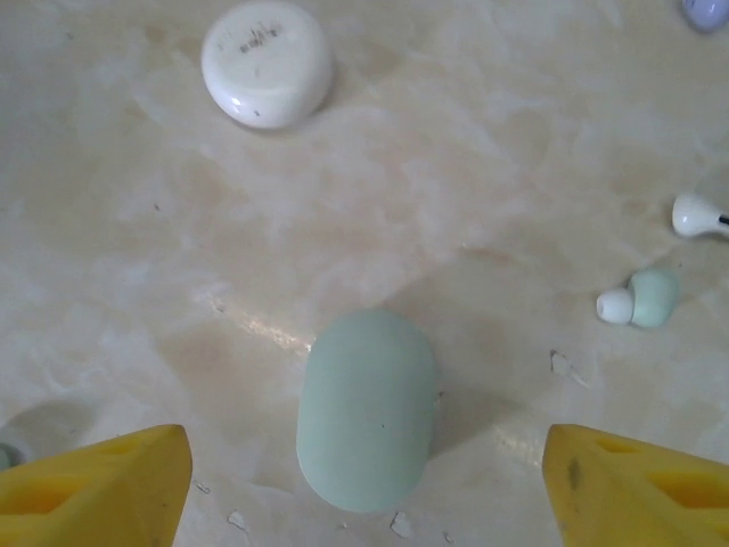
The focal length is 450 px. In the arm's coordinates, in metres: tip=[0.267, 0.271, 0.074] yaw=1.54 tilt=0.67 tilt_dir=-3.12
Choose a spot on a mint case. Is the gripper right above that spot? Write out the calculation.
Mint case: pixel (367, 408)
Going straight down, the gripper lands at: (374, 420)
Error right in the picture ≈ -0.002 m
Error up in the picture ≈ 0.004 m
Picture right, in the arm's axes = (cos(yaw), sin(yaw)) = (cos(1.54), sin(1.54)) = (0.031, 1.000)
Picture up, in the arm's axes = (-sin(yaw), cos(yaw)) = (-1.000, 0.031)
Move = error right × picture right + error up × picture up = -0.002 × (0.031, 1.000) + 0.004 × (-1.000, 0.031) = (-0.004, -0.002) m
Goal = tip + move = (0.267, 0.271) + (-0.004, -0.002) = (0.263, 0.269) m
Length of the move = √((-0.004)² + (-0.002)²) = 0.004 m
Lined up (within 0.02 m)? 0.004 < 0.02, so yes
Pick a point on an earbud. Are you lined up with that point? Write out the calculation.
Earbud: pixel (644, 300)
Going straight down, the gripper lands at: (374, 420)
Error right in the picture ≈ 0.094 m
Error up in the picture ≈ 0.040 m
Picture right, in the arm's axes = (cos(yaw), sin(yaw)) = (cos(1.54), sin(1.54)) = (0.031, 1.000)
Picture up, in the arm's axes = (-sin(yaw), cos(yaw)) = (-1.000, 0.031)
Move = error right × picture right + error up × picture up = 0.094 × (0.031, 1.000) + 0.040 × (-1.000, 0.031) = (-0.037, 0.095) m
Goal = tip + move = (0.267, 0.271) + (-0.037, 0.095) = (0.230, 0.366) m
Length of the move = √((-0.037)² + 0.095²) = 0.102 m
Lined up (within 0.02 m)? 0.102 ≥ 0.02, so no
